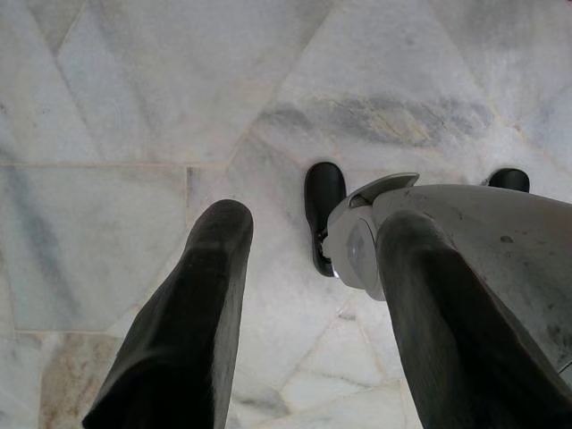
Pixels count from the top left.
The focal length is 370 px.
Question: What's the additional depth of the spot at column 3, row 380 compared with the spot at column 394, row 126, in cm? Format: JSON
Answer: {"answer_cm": 9.5}

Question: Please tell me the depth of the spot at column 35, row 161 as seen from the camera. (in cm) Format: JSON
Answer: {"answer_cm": 63.3}

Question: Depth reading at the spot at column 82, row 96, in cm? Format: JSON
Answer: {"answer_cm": 61.2}

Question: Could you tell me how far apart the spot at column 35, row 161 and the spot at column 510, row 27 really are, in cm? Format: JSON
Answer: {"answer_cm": 83.8}

